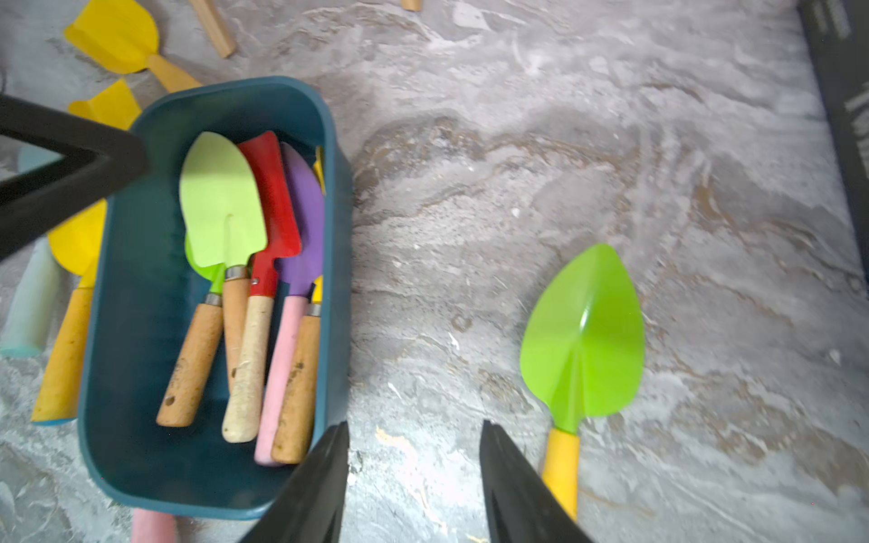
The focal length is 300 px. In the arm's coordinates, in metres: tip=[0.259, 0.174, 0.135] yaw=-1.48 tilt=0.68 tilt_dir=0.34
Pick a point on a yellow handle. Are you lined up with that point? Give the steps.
Yellow handle: at (561, 469)
Where the gripper would land if it went straight down: (453, 379)
Gap right in the image ≈ 0.065 m
Gap up in the image ≈ -0.043 m
Image right, in the arm's axes = (cos(yaw), sin(yaw)) = (cos(-1.48), sin(-1.48)) = (0.091, -0.996)
Image up, in the arm's axes = (-sin(yaw), cos(yaw)) = (0.996, 0.091)
Move = gap right × image right + gap up × image up = 0.065 × (0.091, -0.996) + (-0.043) × (0.996, 0.091) = (-0.037, -0.069) m
Goal = tip + move = (0.259, 0.174) + (-0.037, -0.069) = (0.222, 0.105) m
Length of the move = √((-0.037)² + (-0.069)²) = 0.078 m
Lined up (within 0.02 m)? 0.078 ≥ 0.02, so no
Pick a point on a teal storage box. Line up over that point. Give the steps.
Teal storage box: at (122, 329)
Where the gripper would land if it went straight down: (453, 379)
Gap right in the image ≈ -0.220 m
Gap up in the image ≈ 0.030 m
Image right, in the arm's axes = (cos(yaw), sin(yaw)) = (cos(-1.48), sin(-1.48)) = (0.091, -0.996)
Image up, in the arm's axes = (-sin(yaw), cos(yaw)) = (0.996, 0.091)
Move = gap right × image right + gap up × image up = -0.220 × (0.091, -0.996) + 0.030 × (0.996, 0.091) = (0.010, 0.222) m
Goal = tip + move = (0.259, 0.174) + (0.010, 0.222) = (0.269, 0.396) m
Length of the move = √(0.010² + 0.222²) = 0.222 m
Lined up already (within 0.02 m)? 0.222 ≥ 0.02, so no
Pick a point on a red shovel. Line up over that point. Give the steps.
Red shovel: at (273, 198)
Where the gripper would land if it went straight down: (453, 379)
Gap right in the image ≈ -0.133 m
Gap up in the image ≈ 0.124 m
Image right, in the arm's axes = (cos(yaw), sin(yaw)) = (cos(-1.48), sin(-1.48)) = (0.091, -0.996)
Image up, in the arm's axes = (-sin(yaw), cos(yaw)) = (0.996, 0.091)
Move = gap right × image right + gap up × image up = -0.133 × (0.091, -0.996) + 0.124 × (0.996, 0.091) = (0.111, 0.144) m
Goal = tip + move = (0.259, 0.174) + (0.111, 0.144) = (0.370, 0.318) m
Length of the move = √(0.111² + 0.144²) = 0.182 m
Lined up already (within 0.02 m)? 0.182 ≥ 0.02, so no
